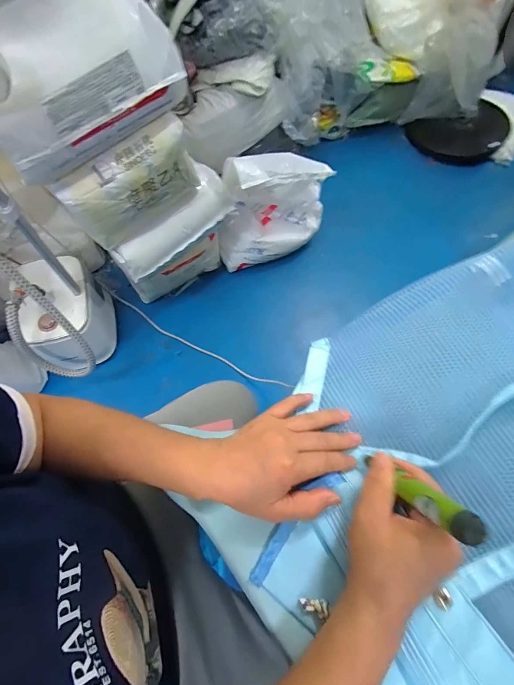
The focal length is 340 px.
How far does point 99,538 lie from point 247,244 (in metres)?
0.999

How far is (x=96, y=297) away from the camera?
972 mm

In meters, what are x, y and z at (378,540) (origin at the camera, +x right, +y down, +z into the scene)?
(0.082, 0.137, 0.247)

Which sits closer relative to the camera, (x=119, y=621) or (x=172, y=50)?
(x=119, y=621)

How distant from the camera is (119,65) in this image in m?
0.559

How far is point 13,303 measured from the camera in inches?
28.47

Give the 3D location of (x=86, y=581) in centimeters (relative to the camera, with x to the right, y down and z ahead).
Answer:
(-12.3, 17.1, 23.4)

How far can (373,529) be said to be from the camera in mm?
250

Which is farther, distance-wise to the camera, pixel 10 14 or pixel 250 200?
pixel 250 200

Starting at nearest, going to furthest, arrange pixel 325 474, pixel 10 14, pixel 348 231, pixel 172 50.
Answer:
pixel 325 474 → pixel 10 14 → pixel 172 50 → pixel 348 231

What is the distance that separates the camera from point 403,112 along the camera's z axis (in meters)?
1.479

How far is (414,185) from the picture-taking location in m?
1.630

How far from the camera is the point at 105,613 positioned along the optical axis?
235 millimetres

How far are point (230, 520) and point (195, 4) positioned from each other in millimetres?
1091

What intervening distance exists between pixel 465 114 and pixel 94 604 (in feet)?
6.079

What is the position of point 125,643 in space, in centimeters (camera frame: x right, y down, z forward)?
(-9.4, 21.2, 23.4)

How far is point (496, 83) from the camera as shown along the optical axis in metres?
1.523

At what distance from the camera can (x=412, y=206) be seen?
1.683 m

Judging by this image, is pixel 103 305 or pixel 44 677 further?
pixel 103 305

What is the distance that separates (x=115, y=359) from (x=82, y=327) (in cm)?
18.3

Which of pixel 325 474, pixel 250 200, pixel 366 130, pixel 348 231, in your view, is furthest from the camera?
pixel 348 231

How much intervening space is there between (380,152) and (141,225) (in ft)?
4.050

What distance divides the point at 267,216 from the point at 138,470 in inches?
39.02
